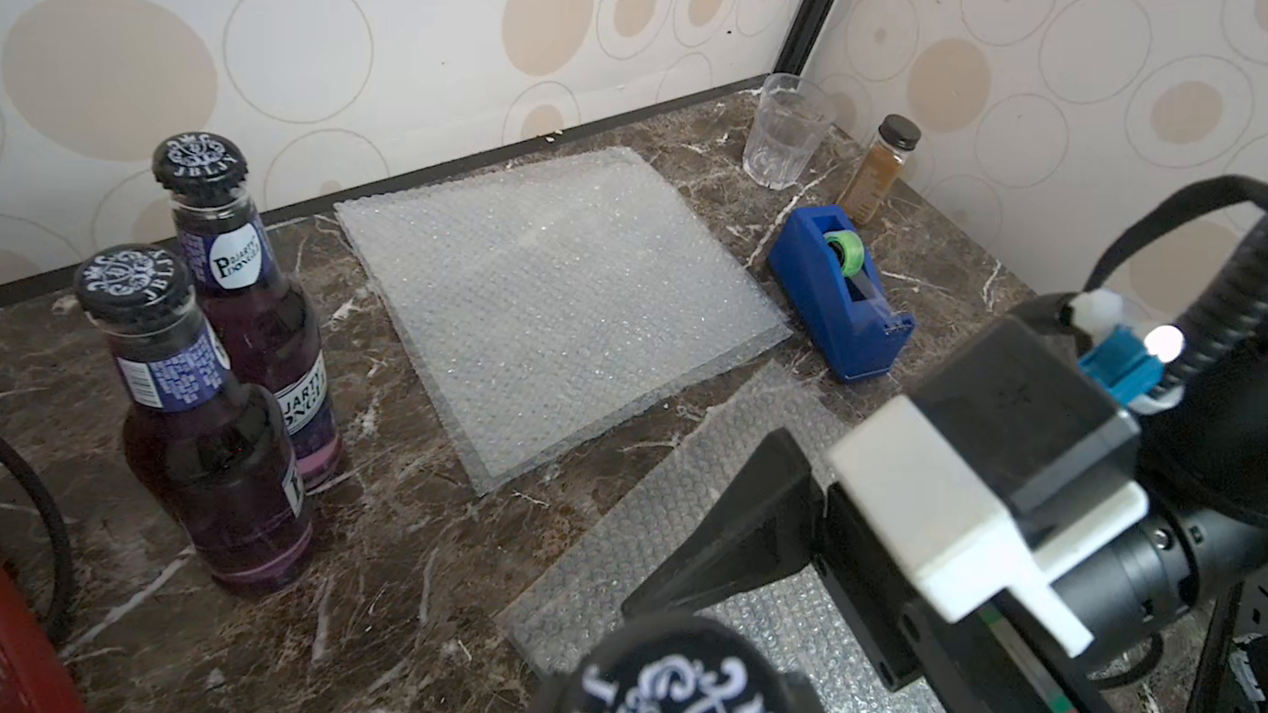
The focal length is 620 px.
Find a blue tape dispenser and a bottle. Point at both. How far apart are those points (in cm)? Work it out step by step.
Blue tape dispenser: at (818, 258), depth ≈ 55.3 cm
Bottle: at (208, 445), depth ≈ 23.5 cm
Offset in the image plane ≈ 32.9 cm
Depth offset = 55.3 − 23.5 = 31.8 cm
Total distance = √(offset in the image plane² + depth offset²) = √(32.9² + 31.8²) = 45.8 cm
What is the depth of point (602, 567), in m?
0.397
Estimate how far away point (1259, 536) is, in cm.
17.3
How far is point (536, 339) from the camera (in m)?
0.476
